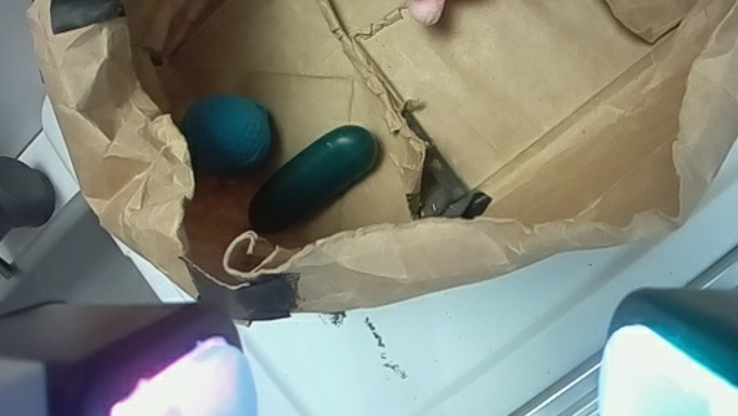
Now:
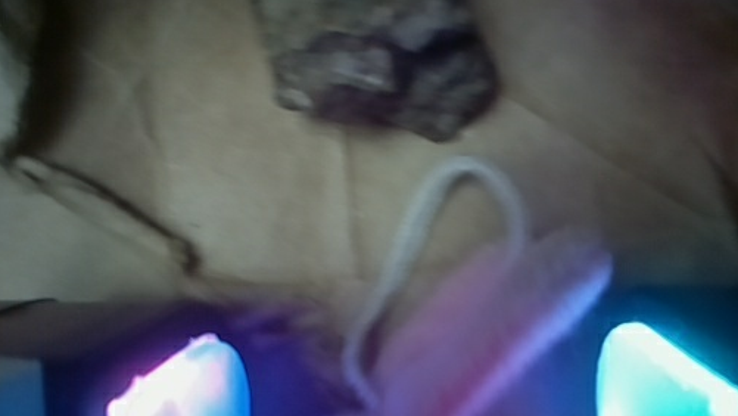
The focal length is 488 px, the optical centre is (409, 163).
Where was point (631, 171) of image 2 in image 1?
out of view
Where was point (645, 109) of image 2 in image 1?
out of view
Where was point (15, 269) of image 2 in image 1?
out of view
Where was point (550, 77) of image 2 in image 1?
out of view
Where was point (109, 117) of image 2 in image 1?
out of view
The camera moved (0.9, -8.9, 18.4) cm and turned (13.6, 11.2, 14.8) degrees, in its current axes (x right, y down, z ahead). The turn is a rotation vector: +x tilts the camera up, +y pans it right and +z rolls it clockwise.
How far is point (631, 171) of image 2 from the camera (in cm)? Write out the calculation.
Same point in image 1: out of view, so can't triangulate
Estimated depth ≈ 7.7 cm
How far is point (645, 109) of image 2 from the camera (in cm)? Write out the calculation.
Same point in image 1: out of view, so can't triangulate
Estimated depth ≈ 7.7 cm
